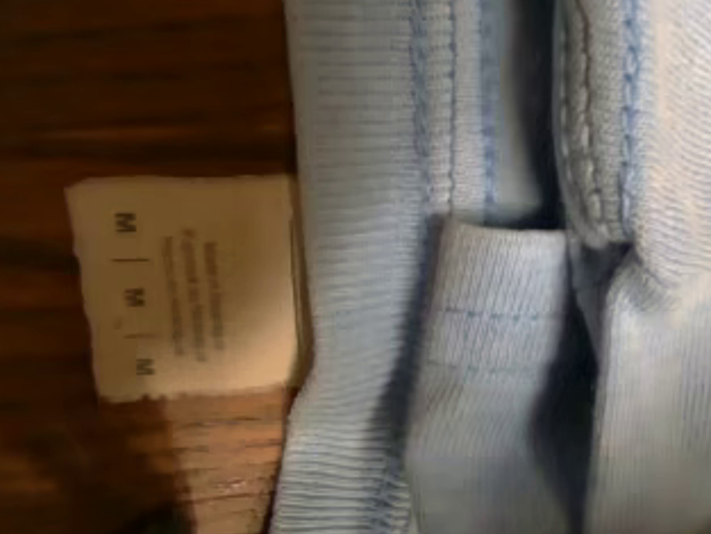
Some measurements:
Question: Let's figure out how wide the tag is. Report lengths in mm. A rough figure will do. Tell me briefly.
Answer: About 24 millimeters, judging by the image.

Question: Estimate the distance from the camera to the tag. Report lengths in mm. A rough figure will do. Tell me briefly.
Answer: The camera is 85 millimeters from the tag.

